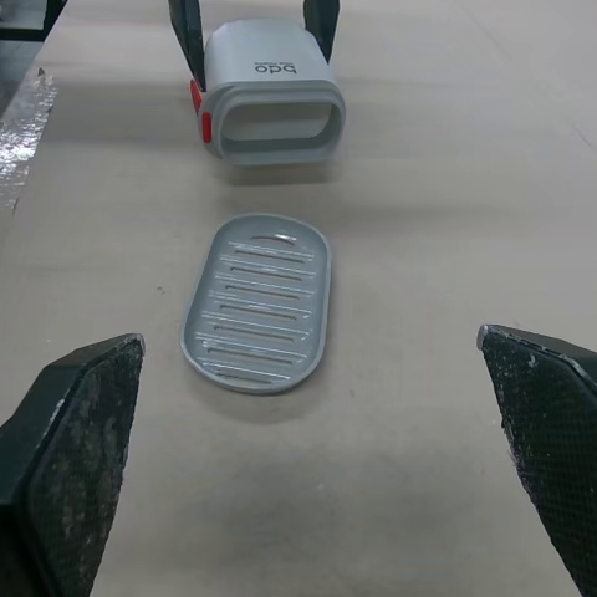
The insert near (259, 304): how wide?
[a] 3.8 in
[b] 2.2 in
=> [b] 2.2 in
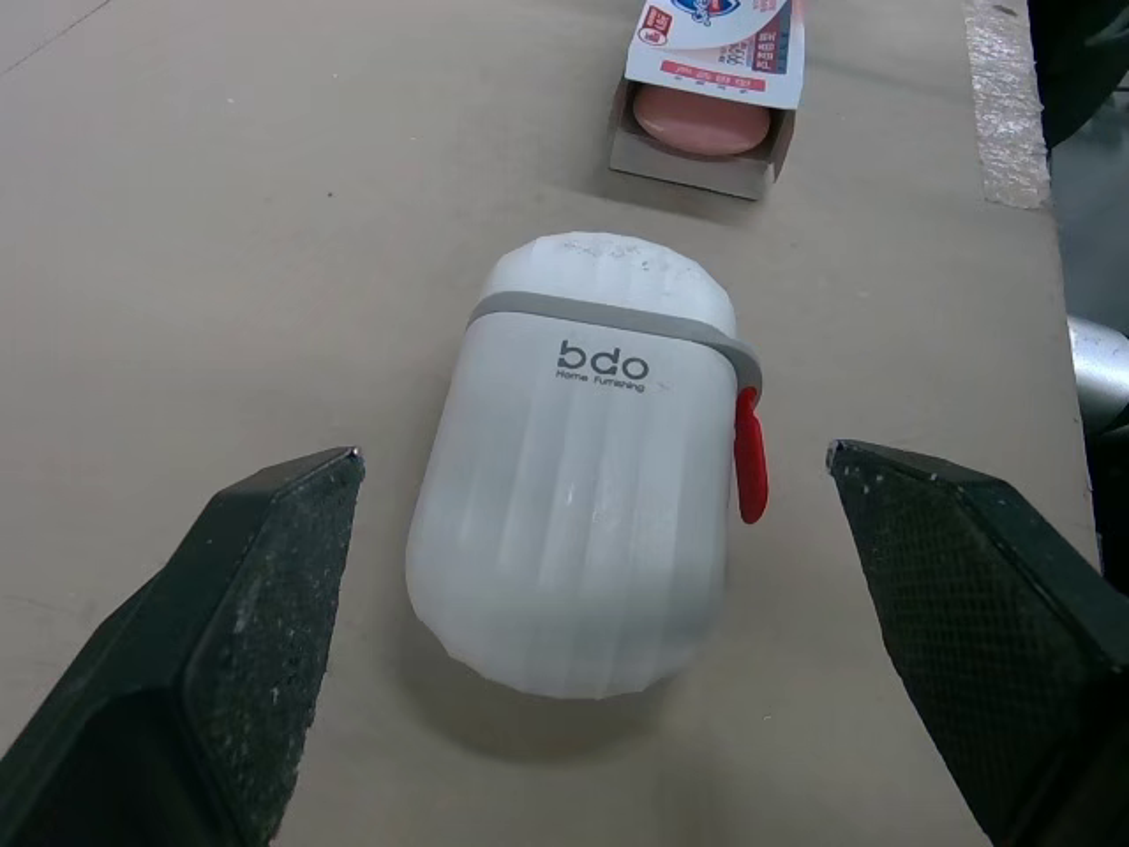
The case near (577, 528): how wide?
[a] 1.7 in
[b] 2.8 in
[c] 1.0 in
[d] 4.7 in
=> [b] 2.8 in
